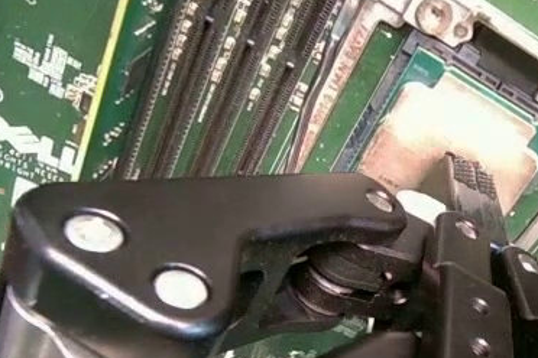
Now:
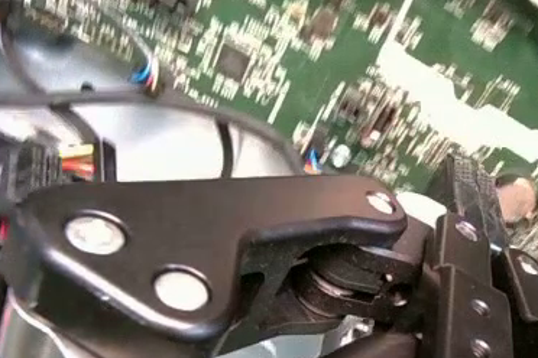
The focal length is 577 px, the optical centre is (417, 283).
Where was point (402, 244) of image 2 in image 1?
moved
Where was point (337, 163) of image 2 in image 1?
out of view
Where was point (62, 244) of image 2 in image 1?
on the gripper
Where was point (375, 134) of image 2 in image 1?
out of view
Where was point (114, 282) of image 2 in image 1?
on the gripper
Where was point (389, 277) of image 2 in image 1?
moved
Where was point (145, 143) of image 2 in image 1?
out of view
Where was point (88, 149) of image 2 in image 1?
out of view
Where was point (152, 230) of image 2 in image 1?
on the gripper
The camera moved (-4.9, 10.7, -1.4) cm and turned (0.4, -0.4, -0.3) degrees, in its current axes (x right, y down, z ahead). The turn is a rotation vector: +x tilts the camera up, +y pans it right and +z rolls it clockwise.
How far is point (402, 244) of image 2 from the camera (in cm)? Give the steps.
Match in image 1: it moved, so can't triangulate
Depth ≈ 12.2 cm
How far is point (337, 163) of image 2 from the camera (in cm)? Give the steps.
Match in image 1: out of view, so can't triangulate
Depth ≈ 23.6 cm
